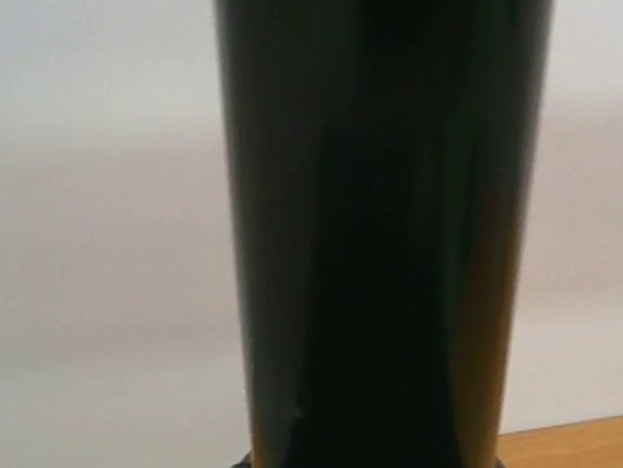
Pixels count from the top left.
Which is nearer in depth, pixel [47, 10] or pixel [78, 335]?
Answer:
pixel [47, 10]
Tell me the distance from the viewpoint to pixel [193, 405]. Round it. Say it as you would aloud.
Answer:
fifty centimetres
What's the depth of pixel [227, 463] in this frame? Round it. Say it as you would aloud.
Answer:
fifty-two centimetres
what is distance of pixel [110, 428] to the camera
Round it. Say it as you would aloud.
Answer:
forty-nine centimetres
